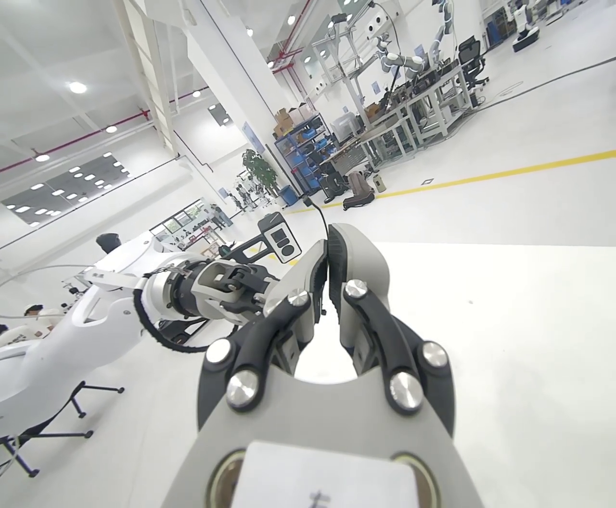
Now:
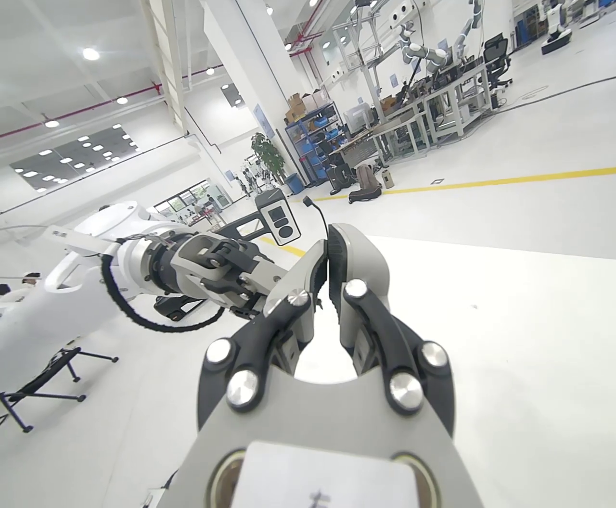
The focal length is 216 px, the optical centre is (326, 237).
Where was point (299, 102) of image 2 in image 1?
[286, 117]
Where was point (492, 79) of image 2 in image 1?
[469, 79]
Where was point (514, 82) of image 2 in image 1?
[490, 80]
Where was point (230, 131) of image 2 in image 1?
[220, 150]
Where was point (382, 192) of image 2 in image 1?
[375, 197]
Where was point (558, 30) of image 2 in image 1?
[526, 28]
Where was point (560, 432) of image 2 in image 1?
[557, 412]
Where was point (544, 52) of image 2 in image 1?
[515, 49]
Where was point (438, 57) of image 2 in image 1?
[415, 64]
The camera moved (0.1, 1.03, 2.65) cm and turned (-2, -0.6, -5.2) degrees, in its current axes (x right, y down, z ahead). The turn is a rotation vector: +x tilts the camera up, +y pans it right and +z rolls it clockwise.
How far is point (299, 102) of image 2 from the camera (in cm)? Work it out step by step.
In image 1: (286, 117)
Lens distortion: small
With the camera's turn undone = (286, 117) rotated by (2, 0.6, 5.2) degrees = (299, 104)
Parallax in y = 104 − 102 = 2 px, too small to triangulate
Depth by eye ≈ 439.2 cm
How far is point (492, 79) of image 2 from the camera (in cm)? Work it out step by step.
In image 1: (469, 79)
Lens distortion: small
With the camera's turn undone = (469, 79) rotated by (2, 0.6, 5.2) degrees = (491, 80)
Parallax in x = 491 − 492 = -1 px, too small to triangulate
Depth by eye ≈ 385.5 cm
